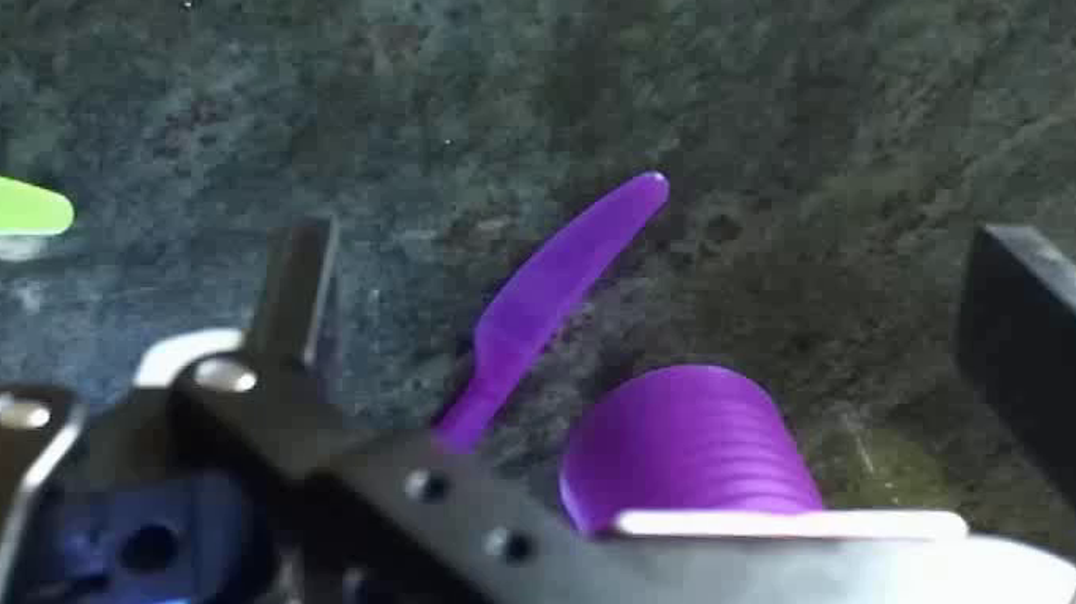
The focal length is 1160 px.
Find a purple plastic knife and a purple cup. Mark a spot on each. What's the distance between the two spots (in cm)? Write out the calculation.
Purple plastic knife: pixel (519, 322), depth: about 34.9 cm
Purple cup: pixel (680, 443), depth: about 33.6 cm
Offset in the image plane: about 5.6 cm
Depth offset = 34.9 - 33.6 = 1.3 cm
Total distance = sqrt(offset in the image plane^2 + depth offset^2) = sqrt(5.6^2 + 1.3^2) = 5.7 cm
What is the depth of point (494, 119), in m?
0.32
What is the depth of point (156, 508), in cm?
11.2
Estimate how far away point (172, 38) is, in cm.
30.3
